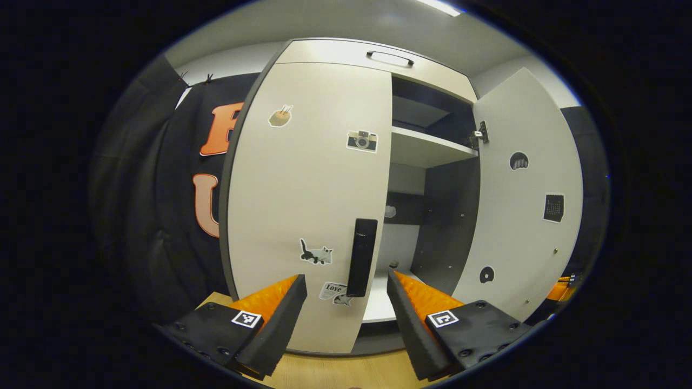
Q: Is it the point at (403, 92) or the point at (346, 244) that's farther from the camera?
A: The point at (403, 92).
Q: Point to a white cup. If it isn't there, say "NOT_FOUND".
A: NOT_FOUND
